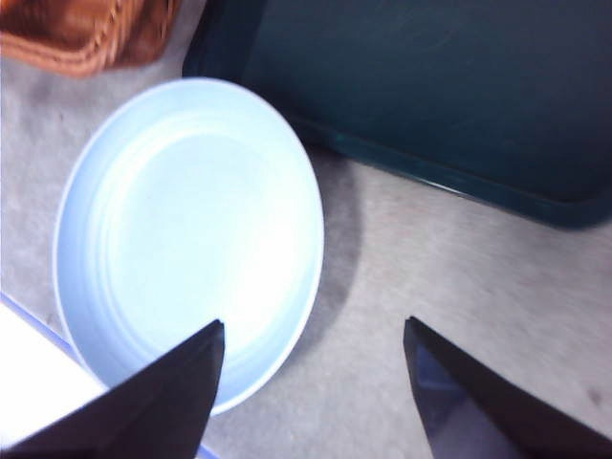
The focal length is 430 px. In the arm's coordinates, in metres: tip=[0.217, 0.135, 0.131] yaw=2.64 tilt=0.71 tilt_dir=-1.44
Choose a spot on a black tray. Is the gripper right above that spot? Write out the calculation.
Black tray: pixel (476, 99)
Spot straight below the gripper: (410, 322)
Error right in the picture ≈ 0.039 m
Error up in the picture ≈ 0.110 m
Picture right, in the arm's axes = (cos(yaw), sin(yaw)) = (cos(2.64), sin(2.64)) = (-0.877, 0.481)
Picture up, in the arm's axes = (-sin(yaw), cos(yaw)) = (-0.481, -0.877)
Move = error right * picture right + error up * picture up = 0.039 * (-0.877, 0.481) + 0.110 * (-0.481, -0.877) = (-0.087, -0.078) m
Target = tip + move = (0.217, 0.135) + (-0.087, -0.078) = (0.130, 0.057) m
Distance to move = sqrt((-0.087)^2 + (-0.078)^2) = 0.117 m
Lined up (within 0.02 m)? 0.117 >= 0.02, so no
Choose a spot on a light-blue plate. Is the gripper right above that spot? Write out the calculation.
Light-blue plate: pixel (189, 220)
Spot straight below the gripper: (410, 322)
Error right in the picture ≈ -0.135 m
Error up in the picture ≈ 0.062 m
Picture right, in the arm's axes = (cos(yaw), sin(yaw)) = (cos(2.64), sin(2.64)) = (-0.877, 0.481)
Picture up, in the arm's axes = (-sin(yaw), cos(yaw)) = (-0.481, -0.877)
Move = error right * picture right + error up * picture up = -0.135 * (-0.877, 0.481) + 0.062 * (-0.481, -0.877) = (0.089, -0.119) m
Target = tip + move = (0.217, 0.135) + (0.089, -0.119) = (0.306, 0.016) m
Distance to move = sqrt(0.089^2 + (-0.119)^2) = 0.149 m
Lined up (within 0.02 m)? 0.149 >= 0.02, so no
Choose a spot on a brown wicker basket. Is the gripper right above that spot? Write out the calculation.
Brown wicker basket: pixel (69, 37)
Spot straight below the gripper: (410, 322)
Error right in the picture ≈ -0.252 m
Error up in the picture ≈ 0.212 m
Picture right, in the arm's axes = (cos(yaw), sin(yaw)) = (cos(2.64), sin(2.64)) = (-0.877, 0.481)
Picture up, in the arm's axes = (-sin(yaw), cos(yaw)) = (-0.481, -0.877)
Move = error right * picture right + error up * picture up = -0.252 * (-0.877, 0.481) + 0.212 * (-0.481, -0.877) = (0.119, -0.307) m
Target = tip + move = (0.217, 0.135) + (0.119, -0.307) = (0.336, -0.172) m
Distance to move = sqrt(0.119^2 + (-0.307)^2) = 0.329 m
Lined up (within 0.02 m)? 0.329 >= 0.02, so no
